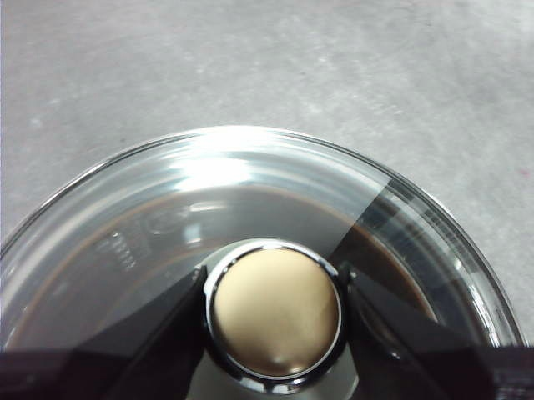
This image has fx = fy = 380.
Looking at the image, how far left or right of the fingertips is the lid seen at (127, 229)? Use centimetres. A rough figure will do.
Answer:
left: 8 cm
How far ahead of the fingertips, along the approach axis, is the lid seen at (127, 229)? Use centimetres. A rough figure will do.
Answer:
6 cm
